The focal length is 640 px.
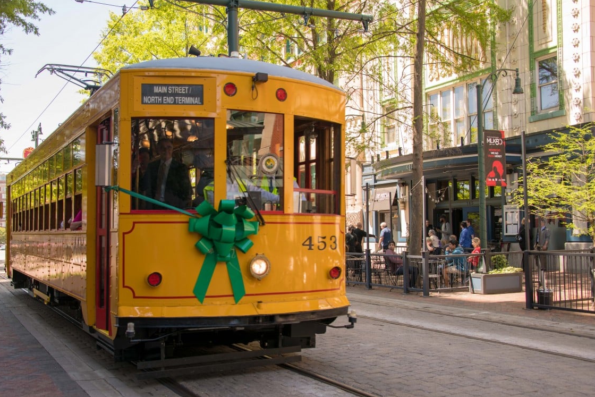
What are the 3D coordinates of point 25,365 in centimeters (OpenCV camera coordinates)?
(-309, 190, 731)

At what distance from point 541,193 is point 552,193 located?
0.71 m

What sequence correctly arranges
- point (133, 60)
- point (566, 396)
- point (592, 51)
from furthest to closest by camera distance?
point (133, 60), point (592, 51), point (566, 396)

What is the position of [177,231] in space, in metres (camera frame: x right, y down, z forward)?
(-1.11, 0.31, 5.93)

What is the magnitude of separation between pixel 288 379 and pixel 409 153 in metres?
20.3

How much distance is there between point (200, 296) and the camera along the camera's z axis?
591 cm

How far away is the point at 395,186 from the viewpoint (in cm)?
2866

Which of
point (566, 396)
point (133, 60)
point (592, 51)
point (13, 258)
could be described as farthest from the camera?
point (133, 60)

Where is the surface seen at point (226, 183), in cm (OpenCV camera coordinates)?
(-68, -15, 612)

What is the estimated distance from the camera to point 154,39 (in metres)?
25.8

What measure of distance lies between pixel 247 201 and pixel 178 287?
104 centimetres

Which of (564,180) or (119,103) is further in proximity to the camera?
(564,180)

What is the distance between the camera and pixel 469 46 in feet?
75.0

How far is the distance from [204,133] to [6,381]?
326cm

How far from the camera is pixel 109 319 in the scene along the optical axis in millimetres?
6511

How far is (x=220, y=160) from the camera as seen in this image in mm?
6095

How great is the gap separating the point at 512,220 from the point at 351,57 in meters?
7.04

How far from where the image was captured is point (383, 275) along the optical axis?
1622 centimetres

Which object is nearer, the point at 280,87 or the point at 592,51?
the point at 280,87

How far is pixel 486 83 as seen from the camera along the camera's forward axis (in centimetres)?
2279

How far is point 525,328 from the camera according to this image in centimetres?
982

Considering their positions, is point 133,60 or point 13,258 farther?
point 133,60

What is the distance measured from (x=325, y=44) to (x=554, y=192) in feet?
23.8
